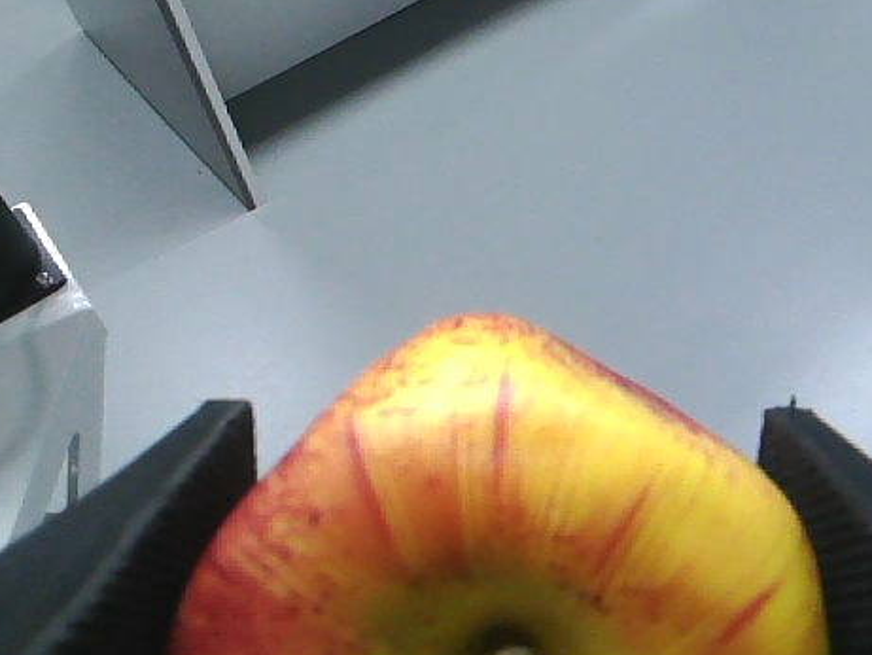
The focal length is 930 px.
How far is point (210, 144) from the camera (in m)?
1.64
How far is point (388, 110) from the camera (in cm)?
184.2
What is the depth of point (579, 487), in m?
0.09
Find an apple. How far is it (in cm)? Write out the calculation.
Position in the image: (500, 536)
Edges: (229, 517), (797, 517)
Size in pixels = 797 - 229 = 568 px
Physical size ≈ 5.7 cm
Depth = focal length · physical size / size in pixels = 930 · 5.7 / 568 = 9.3 cm
